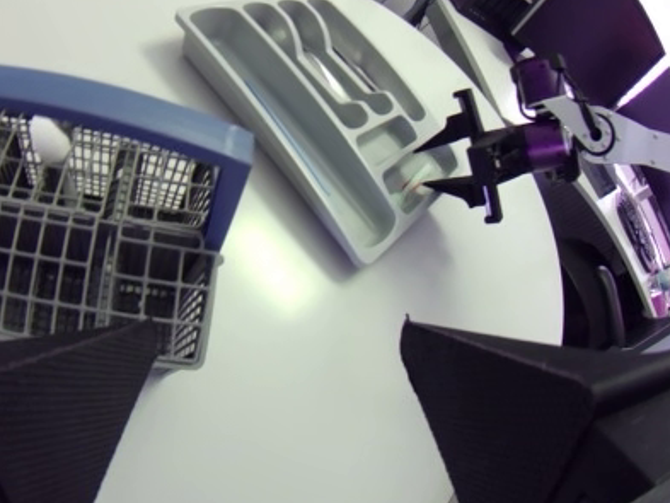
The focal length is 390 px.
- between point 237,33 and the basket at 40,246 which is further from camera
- Point 237,33
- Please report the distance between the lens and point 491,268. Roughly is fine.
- 55cm
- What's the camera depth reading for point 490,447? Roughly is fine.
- 7cm
